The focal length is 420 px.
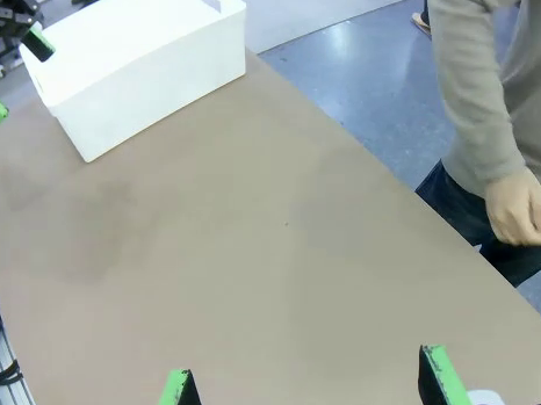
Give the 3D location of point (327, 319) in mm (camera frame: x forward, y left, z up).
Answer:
(492, -68, -141)

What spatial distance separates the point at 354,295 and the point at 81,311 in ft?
1.176

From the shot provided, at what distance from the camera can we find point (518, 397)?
0.412 metres

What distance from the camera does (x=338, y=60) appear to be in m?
2.356

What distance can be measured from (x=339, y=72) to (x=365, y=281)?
1982mm

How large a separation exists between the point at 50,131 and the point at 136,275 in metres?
0.367

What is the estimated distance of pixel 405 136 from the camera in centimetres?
198.5

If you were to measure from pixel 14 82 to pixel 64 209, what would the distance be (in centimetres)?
249.8

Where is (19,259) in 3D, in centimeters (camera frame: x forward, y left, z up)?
(56.2, 38.5, -8.2)

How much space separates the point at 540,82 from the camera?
18.07 inches

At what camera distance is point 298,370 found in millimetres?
459

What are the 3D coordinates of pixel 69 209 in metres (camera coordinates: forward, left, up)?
(0.608, 0.315, -0.008)

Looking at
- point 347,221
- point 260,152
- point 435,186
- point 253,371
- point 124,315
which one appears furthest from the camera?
point 435,186

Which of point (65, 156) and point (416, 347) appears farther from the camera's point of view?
point (65, 156)

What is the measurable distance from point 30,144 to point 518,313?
842 millimetres

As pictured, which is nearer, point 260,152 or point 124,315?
point 124,315

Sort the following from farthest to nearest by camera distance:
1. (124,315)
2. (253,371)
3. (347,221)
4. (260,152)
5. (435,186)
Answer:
(435,186) > (260,152) > (347,221) > (124,315) > (253,371)

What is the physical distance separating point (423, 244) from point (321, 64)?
199.7cm

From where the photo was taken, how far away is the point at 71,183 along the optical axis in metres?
0.637

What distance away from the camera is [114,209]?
60.3 cm

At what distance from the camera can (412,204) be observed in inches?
22.78

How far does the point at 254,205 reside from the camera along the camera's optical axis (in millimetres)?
591
